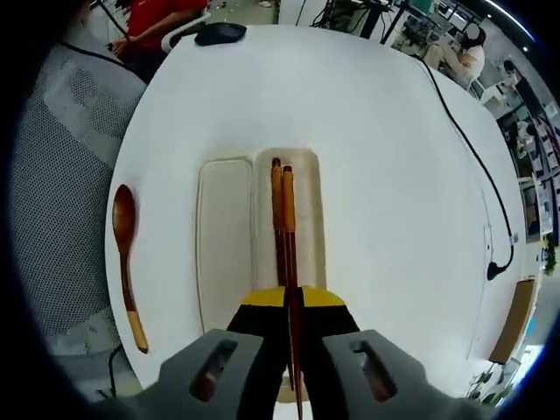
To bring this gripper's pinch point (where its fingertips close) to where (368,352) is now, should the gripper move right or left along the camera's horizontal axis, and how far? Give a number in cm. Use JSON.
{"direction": "right", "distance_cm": 1.7}

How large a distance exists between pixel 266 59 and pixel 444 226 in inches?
13.36

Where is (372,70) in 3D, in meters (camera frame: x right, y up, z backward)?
(0.142, 0.229, -0.232)

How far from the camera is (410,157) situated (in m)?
0.19

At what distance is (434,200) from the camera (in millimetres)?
182

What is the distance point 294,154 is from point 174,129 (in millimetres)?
142

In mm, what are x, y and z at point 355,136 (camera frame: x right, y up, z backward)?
(74, 77, -188)

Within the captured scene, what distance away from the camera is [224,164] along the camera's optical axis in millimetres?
165

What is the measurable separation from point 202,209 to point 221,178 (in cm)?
3.3

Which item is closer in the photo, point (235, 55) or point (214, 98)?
point (214, 98)

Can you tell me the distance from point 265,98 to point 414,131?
0.21 meters

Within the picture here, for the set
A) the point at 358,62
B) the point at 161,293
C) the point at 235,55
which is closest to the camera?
the point at 161,293

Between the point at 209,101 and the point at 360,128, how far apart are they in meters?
0.18

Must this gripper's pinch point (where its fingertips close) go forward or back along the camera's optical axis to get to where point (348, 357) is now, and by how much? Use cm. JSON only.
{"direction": "back", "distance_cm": 8.3}

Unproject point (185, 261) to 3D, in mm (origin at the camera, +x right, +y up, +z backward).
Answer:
(-92, -50, -141)

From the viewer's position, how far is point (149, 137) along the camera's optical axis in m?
0.17

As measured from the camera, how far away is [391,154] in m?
0.19

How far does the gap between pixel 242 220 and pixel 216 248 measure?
34mm

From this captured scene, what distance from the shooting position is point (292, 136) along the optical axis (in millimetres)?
179

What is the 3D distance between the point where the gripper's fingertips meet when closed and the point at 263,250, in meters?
0.04

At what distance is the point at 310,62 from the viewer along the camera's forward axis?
0.22 metres

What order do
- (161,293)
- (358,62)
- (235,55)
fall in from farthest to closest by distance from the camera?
(358,62) > (235,55) > (161,293)

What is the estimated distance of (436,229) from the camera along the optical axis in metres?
0.17

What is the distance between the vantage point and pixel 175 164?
160mm

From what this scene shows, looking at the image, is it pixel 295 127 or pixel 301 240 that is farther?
pixel 295 127

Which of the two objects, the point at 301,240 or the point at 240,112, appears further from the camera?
the point at 240,112

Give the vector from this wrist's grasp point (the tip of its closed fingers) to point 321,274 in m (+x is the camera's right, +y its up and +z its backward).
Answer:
(0.015, -0.002, -0.015)
